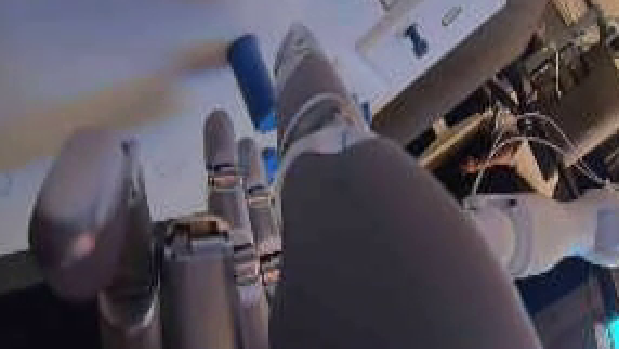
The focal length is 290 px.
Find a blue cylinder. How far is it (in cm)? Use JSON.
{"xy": [249, 68], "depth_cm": 12.9}
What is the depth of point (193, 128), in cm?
18.5
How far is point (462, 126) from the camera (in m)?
1.529
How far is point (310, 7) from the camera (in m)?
0.155
